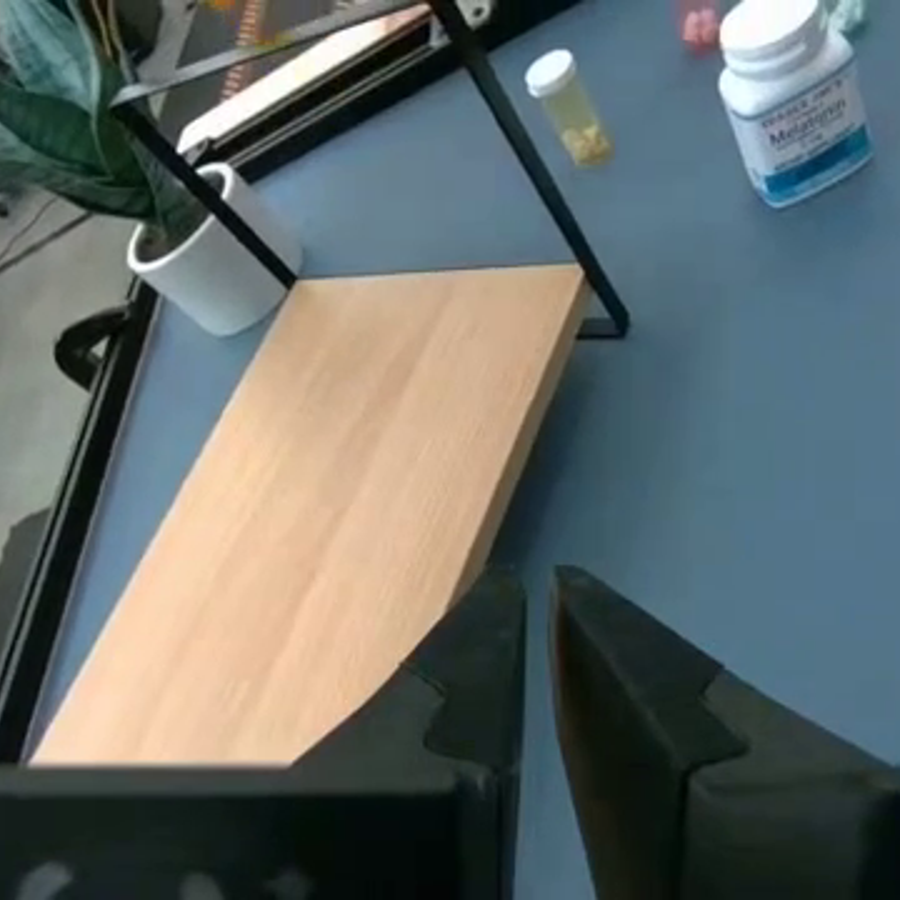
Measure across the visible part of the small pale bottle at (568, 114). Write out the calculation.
Physical size ~ 6.5 cm
Opposite edges: (541, 55), (591, 164)
Size in the image = sqrt((591 - 541)**2 + (164 - 55)**2) = 120 px
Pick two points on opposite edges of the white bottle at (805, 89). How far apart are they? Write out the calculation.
Physical size ~ 5.1 cm
Opposite edges: (730, 115), (854, 73)
Size in the image = sqrt((854 - 730)**2 + (115 - 73)**2) = 131 px
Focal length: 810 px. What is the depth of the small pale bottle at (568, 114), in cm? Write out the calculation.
Depth = focal length * physical size / size in the image = 810 * 6.5 / 120 = 43.9 cm
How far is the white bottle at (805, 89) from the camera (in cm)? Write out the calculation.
Depth = focal length * physical size / size in the image = 810 * 5.1 / 131 = 31.5 cm
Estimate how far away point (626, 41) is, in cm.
51.0
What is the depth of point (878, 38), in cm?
40.0
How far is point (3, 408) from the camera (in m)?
2.941
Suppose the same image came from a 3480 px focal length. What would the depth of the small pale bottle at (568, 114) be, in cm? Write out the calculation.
Depth = focal length * physical size / size in the image = 3480 * 6.5 / 120 = 188.5 cm
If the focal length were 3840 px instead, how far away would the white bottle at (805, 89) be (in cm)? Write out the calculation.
Depth = focal length * physical size / size in the image = 3840 * 5.1 / 131 = 149.5 cm
